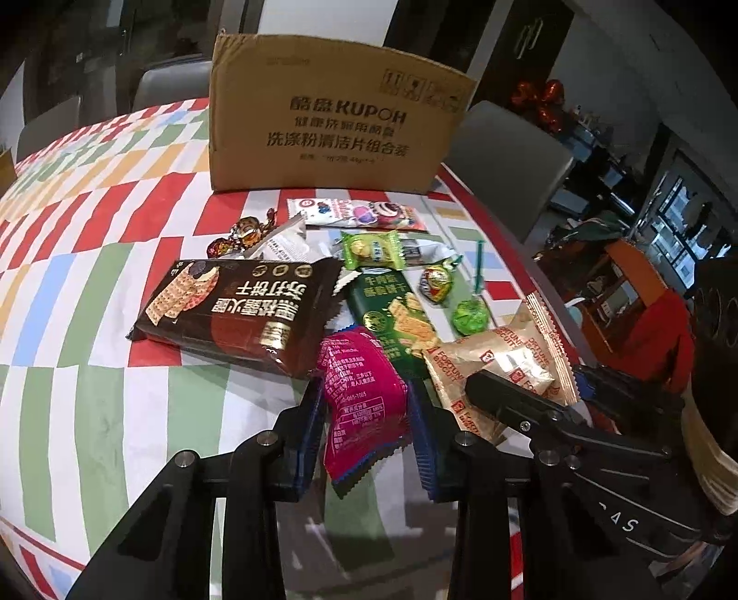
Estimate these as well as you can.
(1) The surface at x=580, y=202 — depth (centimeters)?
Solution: 242 centimeters
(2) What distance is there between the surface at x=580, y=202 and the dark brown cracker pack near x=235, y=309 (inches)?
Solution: 145 inches
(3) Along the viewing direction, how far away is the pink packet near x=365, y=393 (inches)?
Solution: 4 inches
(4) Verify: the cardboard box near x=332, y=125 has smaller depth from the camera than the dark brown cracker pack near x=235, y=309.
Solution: no
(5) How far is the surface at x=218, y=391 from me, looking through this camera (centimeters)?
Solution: 13 centimeters
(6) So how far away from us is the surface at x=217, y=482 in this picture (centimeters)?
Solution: 6 centimeters
